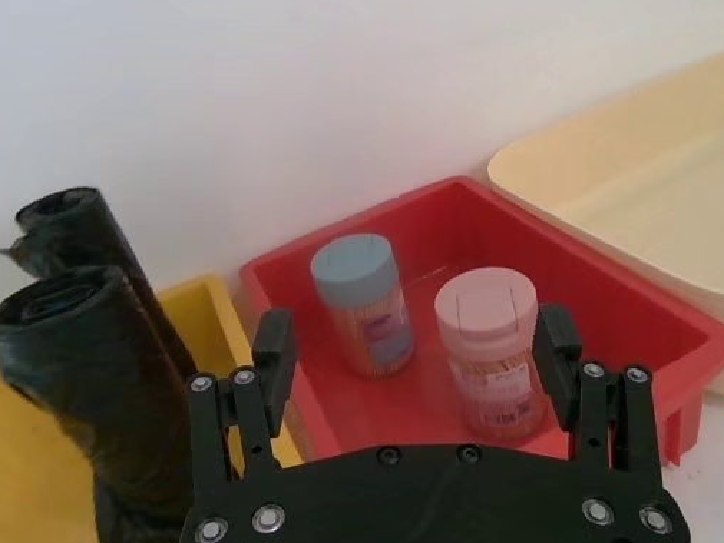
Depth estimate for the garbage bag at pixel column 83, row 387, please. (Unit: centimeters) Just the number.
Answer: 20.9
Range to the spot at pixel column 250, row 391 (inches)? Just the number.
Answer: 6.0
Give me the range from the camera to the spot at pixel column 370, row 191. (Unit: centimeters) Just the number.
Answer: 41.1
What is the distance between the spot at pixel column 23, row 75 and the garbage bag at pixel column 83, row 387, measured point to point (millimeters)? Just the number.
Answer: 190
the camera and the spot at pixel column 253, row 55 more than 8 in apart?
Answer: yes
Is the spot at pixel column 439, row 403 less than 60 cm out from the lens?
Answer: yes
